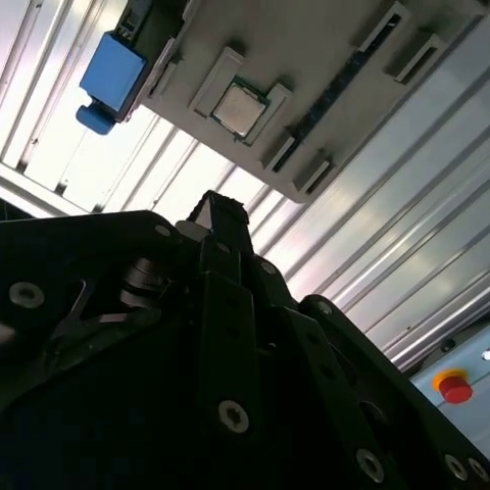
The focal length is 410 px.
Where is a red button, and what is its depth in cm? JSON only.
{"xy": [455, 390], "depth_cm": 41.3}
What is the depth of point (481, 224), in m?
0.379
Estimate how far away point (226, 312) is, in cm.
9.2
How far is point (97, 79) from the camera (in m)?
0.179
